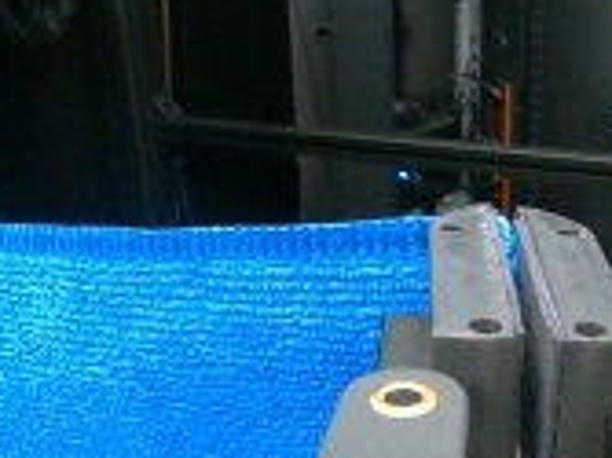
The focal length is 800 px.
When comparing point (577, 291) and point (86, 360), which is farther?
point (86, 360)

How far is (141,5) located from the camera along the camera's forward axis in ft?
4.710

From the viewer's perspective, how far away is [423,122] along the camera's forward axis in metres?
1.981

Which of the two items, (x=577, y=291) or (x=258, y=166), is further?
(x=258, y=166)

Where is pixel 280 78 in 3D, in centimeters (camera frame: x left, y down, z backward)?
(3.7, -25.6, -139.4)

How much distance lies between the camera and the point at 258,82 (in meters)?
1.419

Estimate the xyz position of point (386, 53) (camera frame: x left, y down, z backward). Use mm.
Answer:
(-159, -337, -1532)

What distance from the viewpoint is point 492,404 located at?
0.079 meters

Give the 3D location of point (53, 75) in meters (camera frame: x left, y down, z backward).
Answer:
(0.423, -0.263, -1.462)

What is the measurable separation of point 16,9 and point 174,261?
1.334 m

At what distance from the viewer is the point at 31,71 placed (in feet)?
4.712

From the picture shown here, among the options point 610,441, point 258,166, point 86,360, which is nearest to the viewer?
point 610,441

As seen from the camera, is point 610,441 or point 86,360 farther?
point 86,360

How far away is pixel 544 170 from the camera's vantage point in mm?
1031

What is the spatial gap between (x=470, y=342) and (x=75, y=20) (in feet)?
4.904

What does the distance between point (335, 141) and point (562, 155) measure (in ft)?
1.297

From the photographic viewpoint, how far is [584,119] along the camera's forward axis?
62.29 inches

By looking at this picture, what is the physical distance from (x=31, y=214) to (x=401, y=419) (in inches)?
58.86

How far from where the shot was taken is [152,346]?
0.562ft

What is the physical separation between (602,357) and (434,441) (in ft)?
0.067

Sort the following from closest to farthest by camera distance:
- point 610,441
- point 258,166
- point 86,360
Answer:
point 610,441, point 86,360, point 258,166

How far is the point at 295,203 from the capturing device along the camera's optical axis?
1.575 metres

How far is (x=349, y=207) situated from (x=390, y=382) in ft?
5.000
